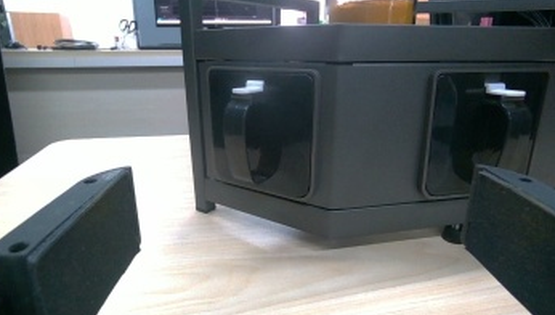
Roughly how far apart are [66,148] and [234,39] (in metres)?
0.353

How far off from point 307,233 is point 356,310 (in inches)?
3.18

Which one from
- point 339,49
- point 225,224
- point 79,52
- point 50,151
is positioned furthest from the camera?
point 79,52

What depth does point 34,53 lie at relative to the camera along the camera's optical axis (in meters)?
1.351

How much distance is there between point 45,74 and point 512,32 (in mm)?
1631

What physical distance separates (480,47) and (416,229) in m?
0.117

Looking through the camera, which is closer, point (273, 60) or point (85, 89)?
point (273, 60)

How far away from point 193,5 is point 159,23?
5.787 ft

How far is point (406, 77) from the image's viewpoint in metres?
0.199

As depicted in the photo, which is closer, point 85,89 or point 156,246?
point 156,246

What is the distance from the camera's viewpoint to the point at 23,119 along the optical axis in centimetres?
141.3

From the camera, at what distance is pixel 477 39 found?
8.08 inches

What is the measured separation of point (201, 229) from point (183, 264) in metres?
0.046

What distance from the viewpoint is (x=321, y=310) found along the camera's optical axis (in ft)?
0.558

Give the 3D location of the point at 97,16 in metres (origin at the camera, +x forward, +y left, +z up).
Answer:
(3.298, 1.751, 1.361)

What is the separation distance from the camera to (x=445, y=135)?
0.714 feet

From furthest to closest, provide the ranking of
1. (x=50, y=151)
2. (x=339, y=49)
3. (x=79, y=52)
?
1. (x=79, y=52)
2. (x=50, y=151)
3. (x=339, y=49)

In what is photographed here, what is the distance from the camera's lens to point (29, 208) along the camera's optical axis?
282 mm

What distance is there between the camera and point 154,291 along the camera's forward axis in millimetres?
181

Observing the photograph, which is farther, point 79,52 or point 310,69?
point 79,52

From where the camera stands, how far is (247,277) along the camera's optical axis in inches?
7.70

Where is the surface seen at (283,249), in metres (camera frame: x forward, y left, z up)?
(0.226, -0.003, -0.060)

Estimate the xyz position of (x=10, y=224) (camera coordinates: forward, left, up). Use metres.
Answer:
(0.256, 0.203, -0.051)
